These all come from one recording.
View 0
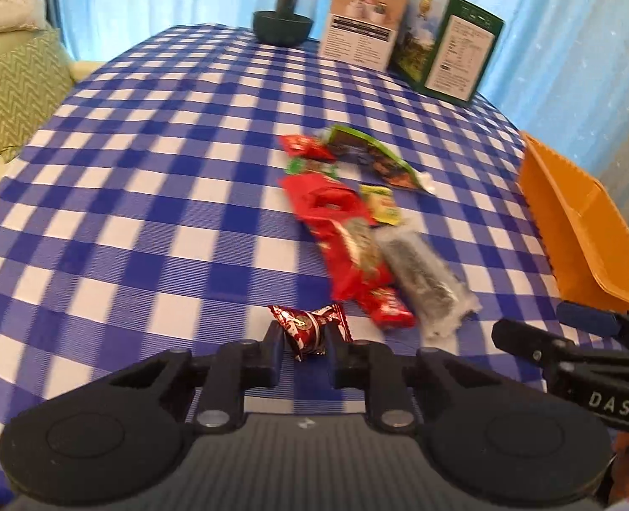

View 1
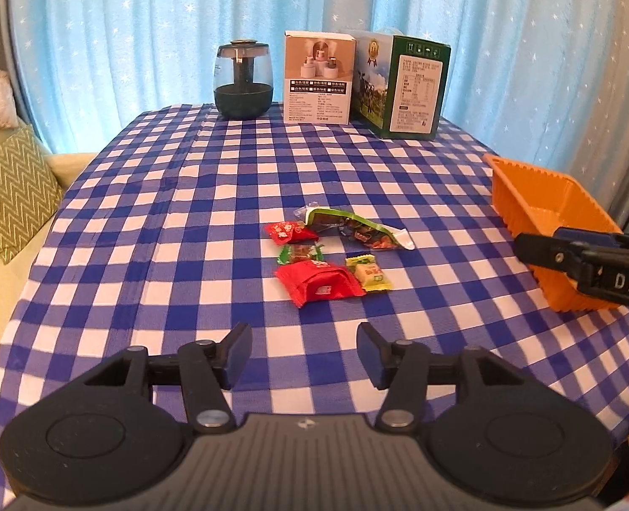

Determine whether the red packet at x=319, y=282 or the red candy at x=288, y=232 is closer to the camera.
Pretty sure it's the red packet.
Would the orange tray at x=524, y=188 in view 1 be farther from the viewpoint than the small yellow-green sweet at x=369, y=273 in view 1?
yes
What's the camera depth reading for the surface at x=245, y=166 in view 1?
Somewhere near 429 mm.
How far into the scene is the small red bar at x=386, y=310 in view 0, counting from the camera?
Approximately 182 mm.
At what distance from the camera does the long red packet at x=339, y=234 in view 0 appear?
Looks like 194 mm.
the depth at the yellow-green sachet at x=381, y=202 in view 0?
I'd estimate 248 mm.
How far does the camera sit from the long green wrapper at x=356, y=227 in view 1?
Somewhere near 308 mm.
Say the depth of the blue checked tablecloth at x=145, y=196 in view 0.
The camera is 214 mm from the blue checked tablecloth at x=145, y=196 in view 0.
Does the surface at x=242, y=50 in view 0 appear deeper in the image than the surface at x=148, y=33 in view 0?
no
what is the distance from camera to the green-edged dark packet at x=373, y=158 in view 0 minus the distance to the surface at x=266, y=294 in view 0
The gap is 83 mm.
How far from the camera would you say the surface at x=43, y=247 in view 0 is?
It's 164 mm away.
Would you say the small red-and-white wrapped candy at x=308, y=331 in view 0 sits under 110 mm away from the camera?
no
